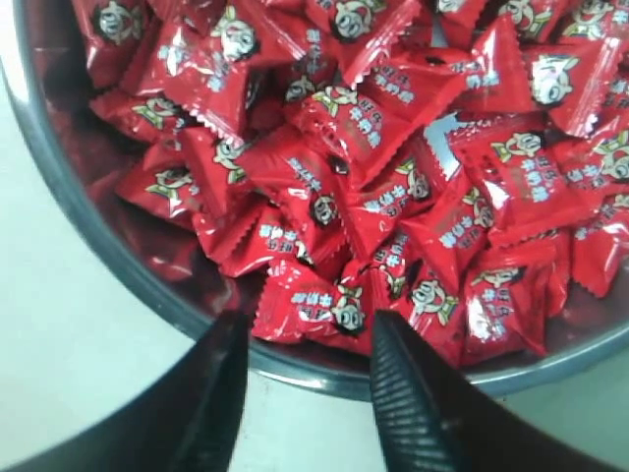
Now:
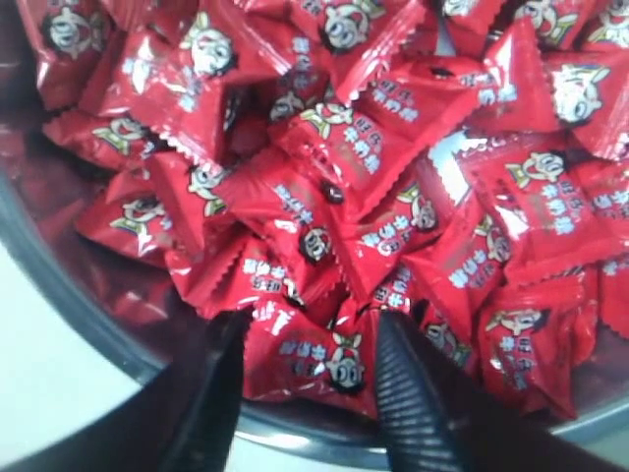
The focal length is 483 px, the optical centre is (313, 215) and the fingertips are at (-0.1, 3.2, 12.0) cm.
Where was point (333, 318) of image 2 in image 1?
[338, 275]
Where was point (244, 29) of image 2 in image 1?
[265, 20]
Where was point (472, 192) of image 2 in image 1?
[461, 167]
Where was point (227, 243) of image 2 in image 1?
[246, 210]
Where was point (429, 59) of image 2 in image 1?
[425, 50]
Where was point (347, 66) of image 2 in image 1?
[353, 53]
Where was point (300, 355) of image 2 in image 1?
[309, 303]
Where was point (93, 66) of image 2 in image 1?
[133, 52]
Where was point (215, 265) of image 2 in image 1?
[235, 229]
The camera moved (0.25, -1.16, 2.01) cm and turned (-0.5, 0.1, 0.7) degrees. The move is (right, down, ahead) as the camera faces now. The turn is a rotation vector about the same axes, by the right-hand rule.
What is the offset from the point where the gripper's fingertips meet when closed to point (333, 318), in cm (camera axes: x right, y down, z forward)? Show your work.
Same point in image 1: (338, 275)
Lens distortion: small
Corrected for the turn = (338, 275) rotated by (0.5, -0.1, -0.7) degrees = (338, 270)
Shift in y = 270 - 318 = -48 px
Pixels from centre = 270 - 215 = 55 px
Depth = (focal length * move down - pixels from centre * move ahead) / shift = (483 * (-1.16) - 55 * 2.01) / (-48) = (-560.28 - 110.55) / (-48) = -670.83 / (-48) = 14.0 cm
Right of the camera = (x - centre x) * depth / focal length = (333 - 313) * 14.0 / 483 = 0.6 cm
Down from the camera = (y - centre y) * depth / focal length = (318 - 215) * 14.0 / 483 = 3.0 cm
From the fingertips = (right, down, depth) - fingertips = (0.6, 3.0, 14.0) - (-0.1, 3.2, 12.0) = (0.7, -0.2, 2.0) cm
Between the fingers? no
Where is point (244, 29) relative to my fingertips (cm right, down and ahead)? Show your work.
Same point in image 1: (265, 20)
Lens distortion: small
Corrected for the turn = (265, 20) rotated by (0.5, -0.1, -0.7) degrees = (262, 16)
Shift in x = 262 - 244 = 18 px
Pixels from centre = 262 - 313 = -51 px
Depth = (focal length * move right - pixels from centre * move ahead) / shift = (483 * 0.25 - (-51) * 2.01) / 18 = (120.75 - (-102.51)) / 18 = 223.26 / 18 = 12.4 cm
Right of the camera = (x - centre x) * depth / focal length = (244 - 313) * 12.4 / 483 = -1.8 cm
Down from the camera = (y - centre y) * depth / focal length = (29 - 215) * 12.4 / 483 = -4.8 cm
From the fingertips = (right, down, depth) - fingertips = (-1.8, -4.8, 12.4) - (-0.1, 3.2, 12.0) = (-1.7, -8.0, 0.4) cm
Between the fingers? no
